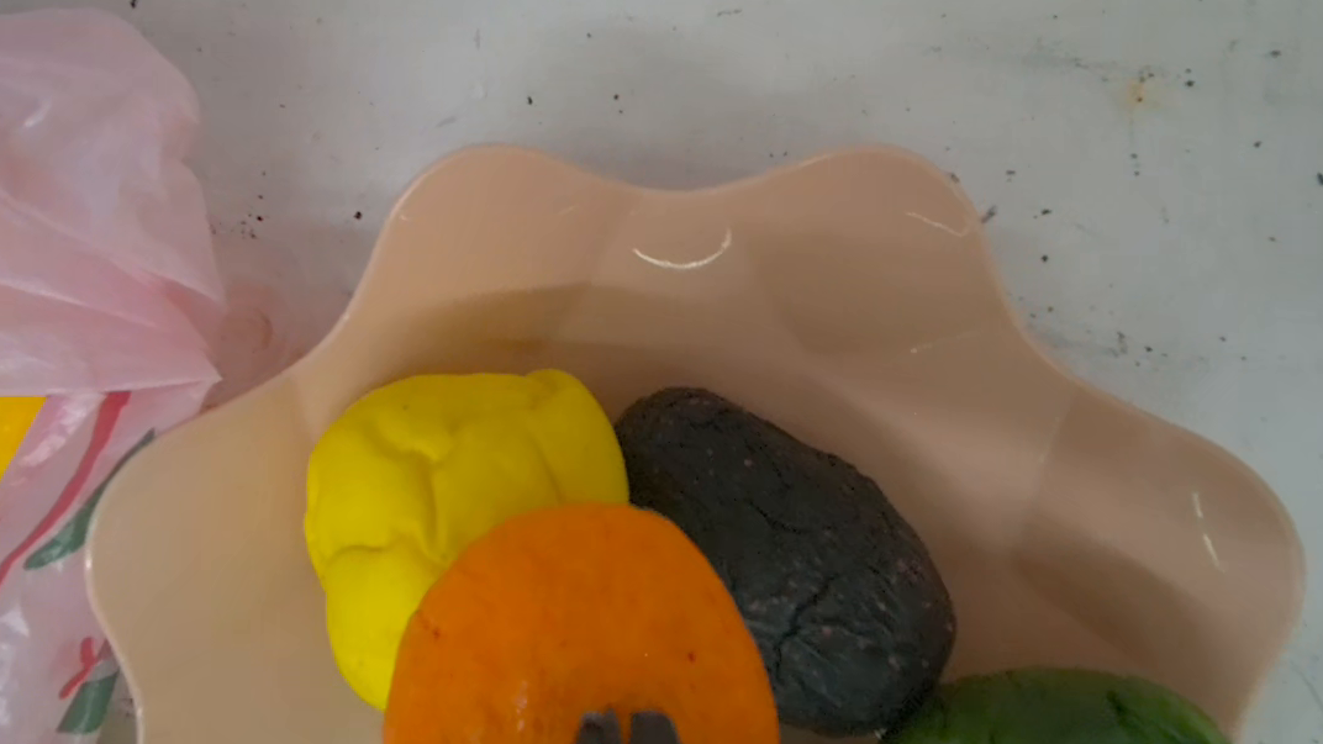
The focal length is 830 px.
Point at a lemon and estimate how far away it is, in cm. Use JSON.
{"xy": [449, 492], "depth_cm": 15.1}
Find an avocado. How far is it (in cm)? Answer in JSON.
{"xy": [795, 554], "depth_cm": 17.5}
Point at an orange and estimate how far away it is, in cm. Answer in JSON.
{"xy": [551, 631], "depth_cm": 10.6}
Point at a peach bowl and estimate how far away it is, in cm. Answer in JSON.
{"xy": [871, 196], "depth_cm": 18.0}
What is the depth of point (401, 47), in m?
0.256
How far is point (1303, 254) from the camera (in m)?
0.238
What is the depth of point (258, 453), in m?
0.186
